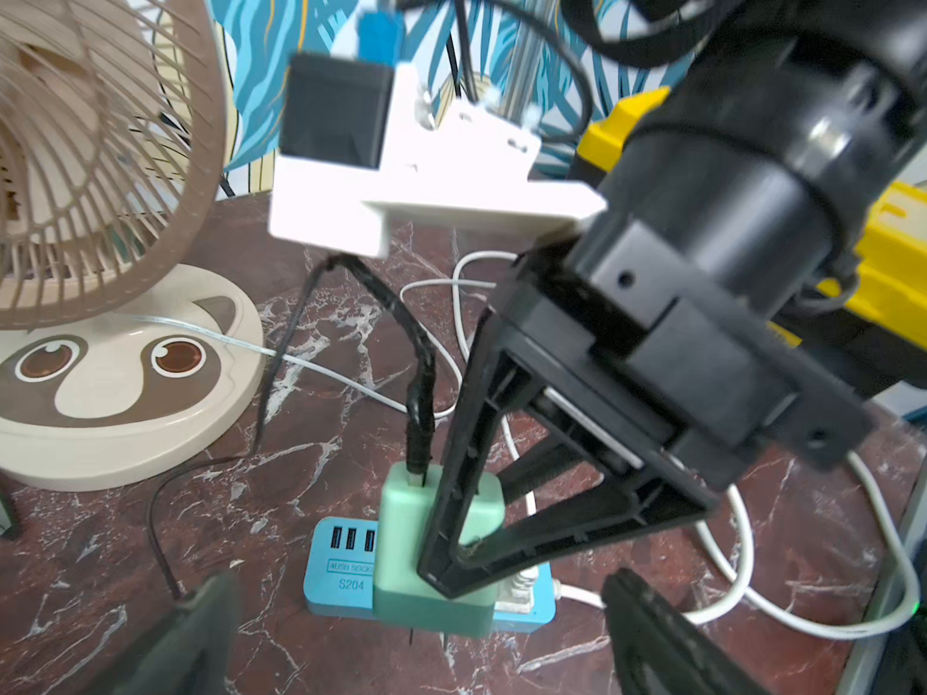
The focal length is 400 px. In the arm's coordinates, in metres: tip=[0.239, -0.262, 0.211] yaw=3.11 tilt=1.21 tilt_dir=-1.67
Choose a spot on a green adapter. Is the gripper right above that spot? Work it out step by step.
Green adapter: pixel (405, 603)
Going straight down, the gripper lands at: (391, 632)
Gap right in the image: about 0.003 m
Gap up in the image: about 0.006 m
Image right, in the arm's axes = (cos(yaw), sin(yaw)) = (cos(3.11), sin(3.11)) = (-1.000, 0.032)
Image up, in the arm's axes = (-sin(yaw), cos(yaw)) = (-0.032, -1.000)
Move = gap right * image right + gap up * image up = 0.003 * (-1.000, 0.032) + 0.006 * (-0.032, -1.000) = (-0.003, -0.006) m
Goal = tip + move = (0.239, -0.262) + (-0.003, -0.006) = (0.236, -0.268) m
Length of the move = sqrt((-0.003)^2 + (-0.006)^2) = 0.007 m
Lined up (within 0.02 m)? 0.007 < 0.02, so yes
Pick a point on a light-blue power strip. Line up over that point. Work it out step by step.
Light-blue power strip: pixel (342, 555)
Going straight down, the gripper lands at: (391, 632)
Gap right in the image: about -0.020 m
Gap up in the image: about 0.058 m
Image right, in the arm's axes = (cos(yaw), sin(yaw)) = (cos(3.11), sin(3.11)) = (-1.000, 0.032)
Image up, in the arm's axes = (-sin(yaw), cos(yaw)) = (-0.032, -1.000)
Move = gap right * image right + gap up * image up = -0.020 * (-1.000, 0.032) + 0.058 * (-0.032, -1.000) = (0.018, -0.059) m
Goal = tip + move = (0.239, -0.262) + (0.018, -0.059) = (0.257, -0.321) m
Length of the move = sqrt(0.018^2 + (-0.059)^2) = 0.062 m
Lined up to begin with (within 0.02 m)? 0.062 >= 0.02, so no
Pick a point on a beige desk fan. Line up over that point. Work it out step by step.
Beige desk fan: pixel (34, 121)
Going straight down, the gripper lands at: (391, 632)
Gap right in the image: about -0.170 m
Gap up in the image: about 0.162 m
Image right, in the arm's axes = (cos(yaw), sin(yaw)) = (cos(3.11), sin(3.11)) = (-1.000, 0.032)
Image up, in the arm's axes = (-sin(yaw), cos(yaw)) = (-0.032, -1.000)
Move = gap right * image right + gap up * image up = -0.170 * (-1.000, 0.032) + 0.162 * (-0.032, -1.000) = (0.165, -0.167) m
Goal = tip + move = (0.239, -0.262) + (0.165, -0.167) = (0.404, -0.429) m
Length of the move = sqrt(0.165^2 + (-0.167)^2) = 0.235 m
Lined up to begin with (within 0.02 m)? 0.235 >= 0.02, so no
